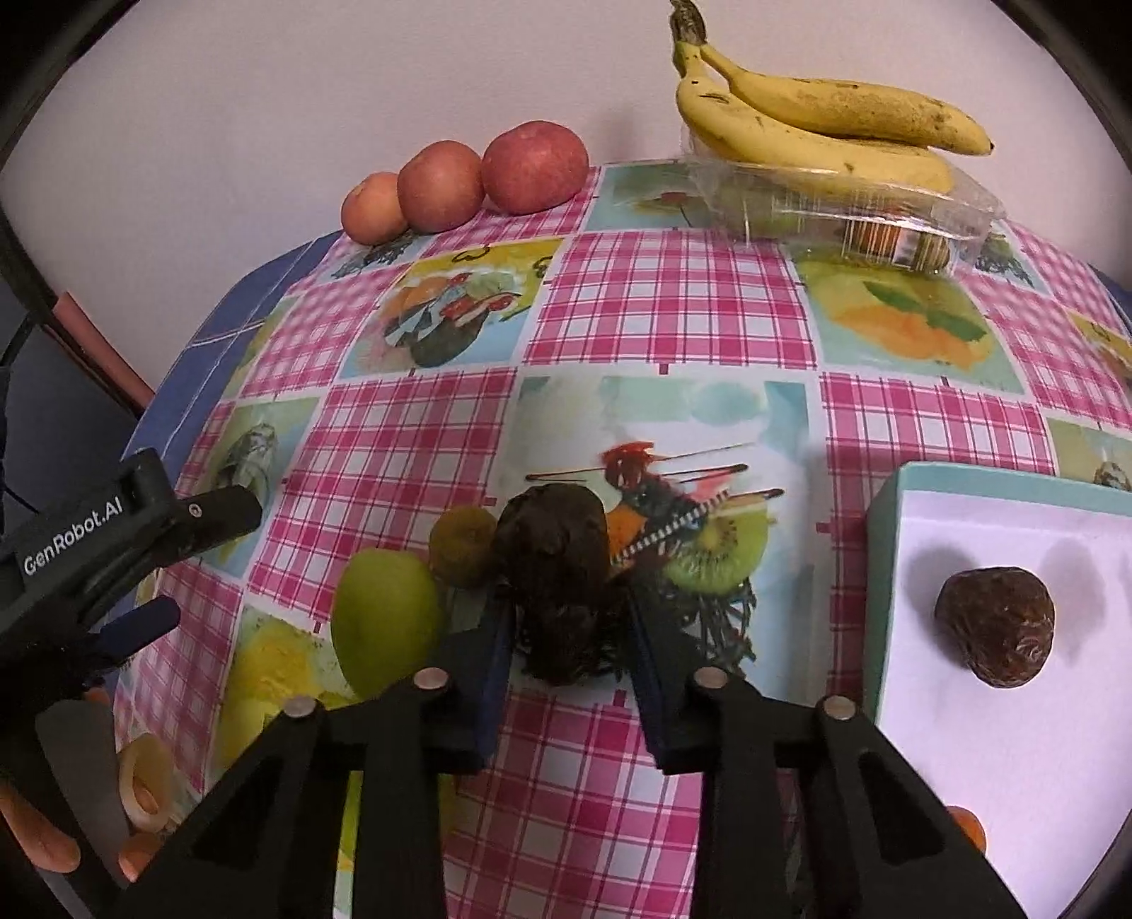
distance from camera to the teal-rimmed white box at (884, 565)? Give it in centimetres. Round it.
About 9 cm from the camera.
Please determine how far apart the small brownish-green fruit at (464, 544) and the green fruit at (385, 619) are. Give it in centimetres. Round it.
The distance is about 3 cm.
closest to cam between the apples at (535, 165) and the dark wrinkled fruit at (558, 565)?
That's the dark wrinkled fruit.
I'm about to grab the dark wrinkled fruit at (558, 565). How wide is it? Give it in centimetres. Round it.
Something like 3 cm.
